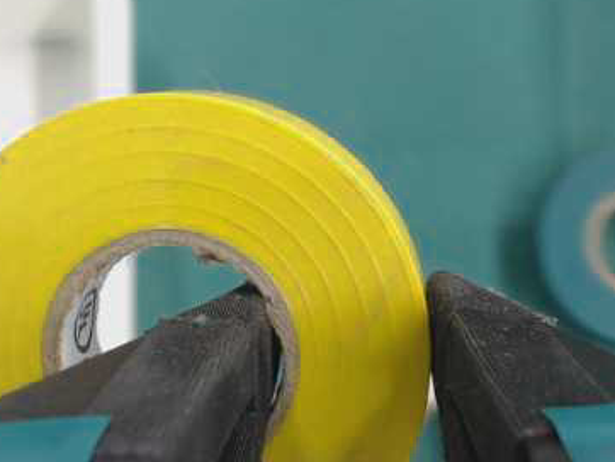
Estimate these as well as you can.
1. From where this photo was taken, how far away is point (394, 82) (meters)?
0.408 m from the camera.
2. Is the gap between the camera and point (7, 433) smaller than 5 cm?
no
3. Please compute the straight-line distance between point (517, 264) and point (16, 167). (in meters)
They're about 0.275 m apart.
